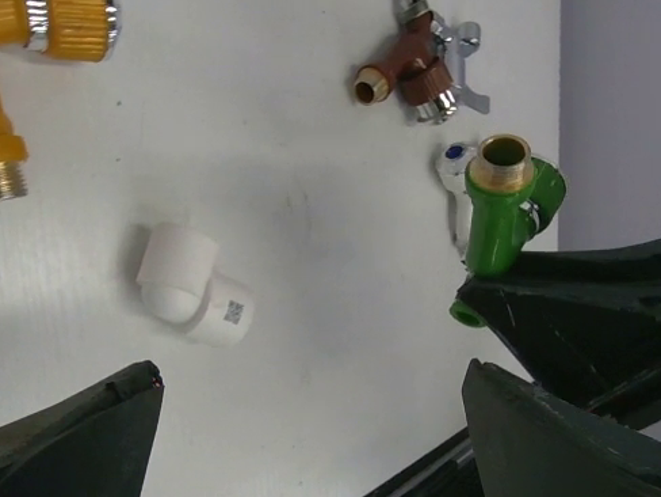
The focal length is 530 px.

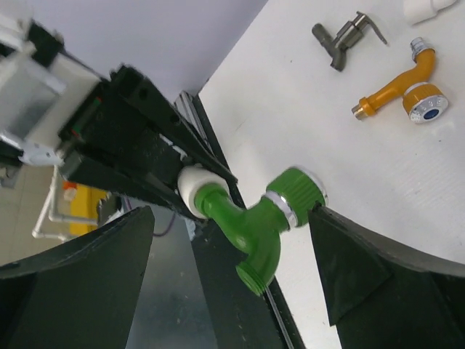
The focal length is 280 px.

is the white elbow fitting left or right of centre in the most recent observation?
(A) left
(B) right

(B) right

